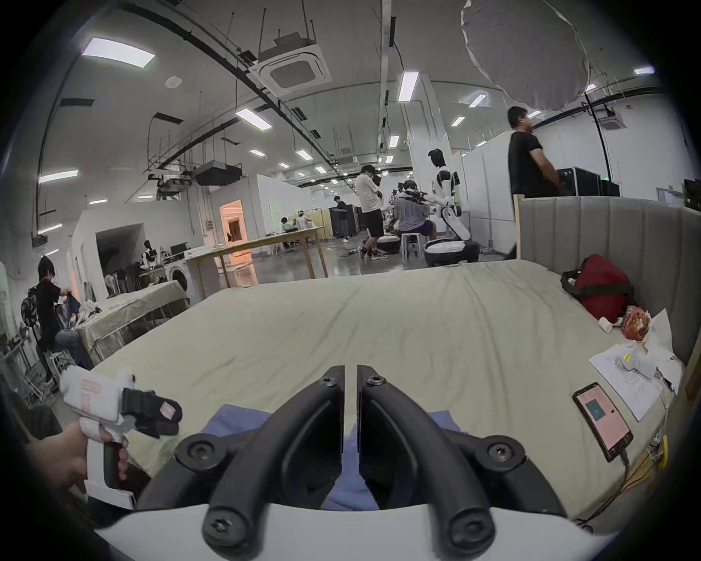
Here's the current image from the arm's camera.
Prompt: i need the depth for the surface at <513, 368>
I need it in feet. Roughly is fine.
Response: The depth is 1 ft.

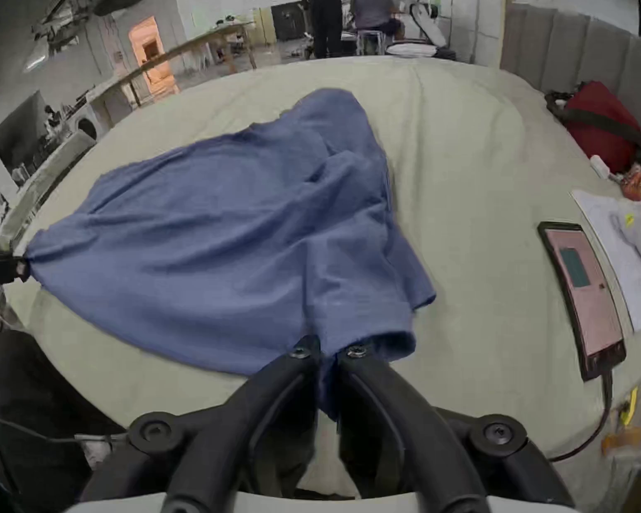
Prompt: i need the depth for the surface at <207, 50>
I need it in feet. Roughly is fine.
Response: The depth is 14 ft.

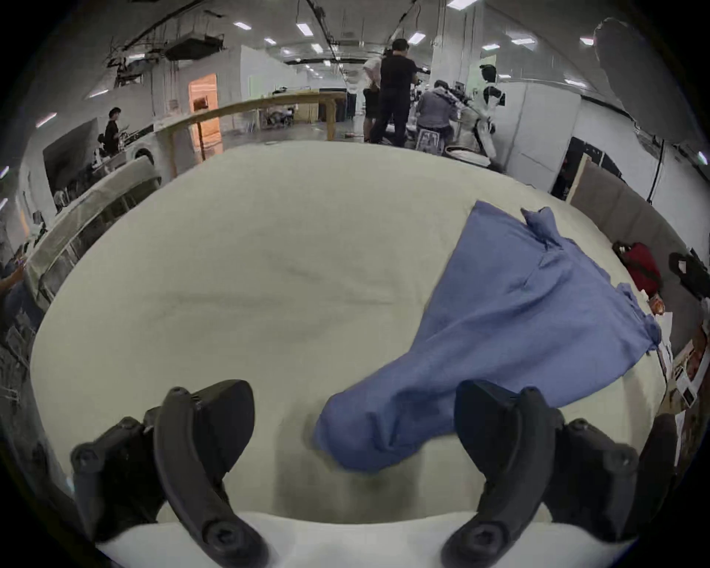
Prompt: i need the depth for the surface at <504, 130>
I need it in feet. Roughly is fine.
Response: The depth is 7 ft.

